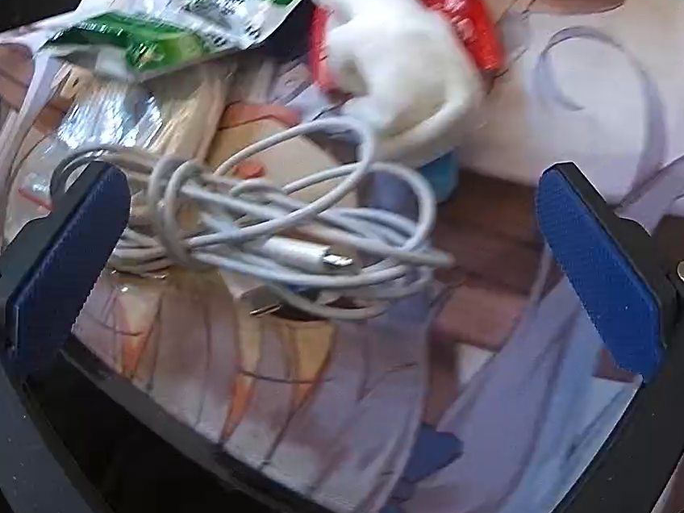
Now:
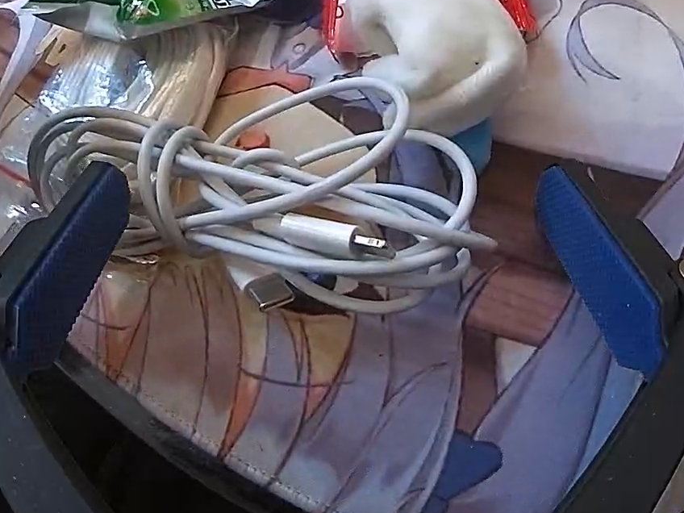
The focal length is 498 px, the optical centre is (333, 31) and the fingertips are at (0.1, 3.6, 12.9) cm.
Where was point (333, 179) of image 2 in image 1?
[313, 206]
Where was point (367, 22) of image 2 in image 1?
[344, 69]
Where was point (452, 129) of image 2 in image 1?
[418, 162]
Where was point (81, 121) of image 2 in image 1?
[96, 155]
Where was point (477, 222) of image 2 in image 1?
[442, 241]
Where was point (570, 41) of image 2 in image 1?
[537, 75]
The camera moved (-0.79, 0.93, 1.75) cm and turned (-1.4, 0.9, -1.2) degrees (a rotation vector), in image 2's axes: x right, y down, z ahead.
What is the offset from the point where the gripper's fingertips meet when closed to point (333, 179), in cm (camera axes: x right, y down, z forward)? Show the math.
Match in image 1: (313, 206)
Lens distortion: too large to triangulate
Estimated depth ≈ 9.4 cm
Right of the camera = (x - centre x) · depth / focal length = (333 - 333) · 9.4 / 498 = 0.0 cm
Down from the camera = (y - centre y) · depth / focal length = (179 - 31) · 9.4 / 498 = 2.8 cm
Offset = (right, down, depth) - fingertips = (0.0, 2.8, 9.4) - (0.1, 3.6, 12.9) = (-0.1, -0.8, -3.5) cm
Would closing now pinch that exact spot? maybe
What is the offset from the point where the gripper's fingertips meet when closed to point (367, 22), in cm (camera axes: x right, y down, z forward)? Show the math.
Match in image 1: (344, 69)
Lens distortion: small
Corrected for the turn = (344, 69) rotated by (1.4, -0.9, 1.2) degrees = (335, 57)
Parallax in y = 57 - 22 = 35 px
Pixels from centre = 57 - 31 = 26 px
Depth = (focal length · move down - pixels from centre · move ahead) / parallax = (498 · 0.93 - 26 · 1.75) / 35 = (463.14 - 45.5) / 35 = 417.64 / 35 = 11.9 cm
Right of the camera = (x - centre x) · depth / focal length = (367 - 333) · 11.9 / 498 = 0.8 cm
Down from the camera = (y - centre y) · depth / focal length = (22 - 31) · 11.9 / 498 = -0.2 cm
Offset = (right, down, depth) - fingertips = (0.8, -0.2, 11.9) - (0.1, 3.6, 12.9) = (0.7, -3.8, -1.0) cm
Would closing now pinch that exact spot? no
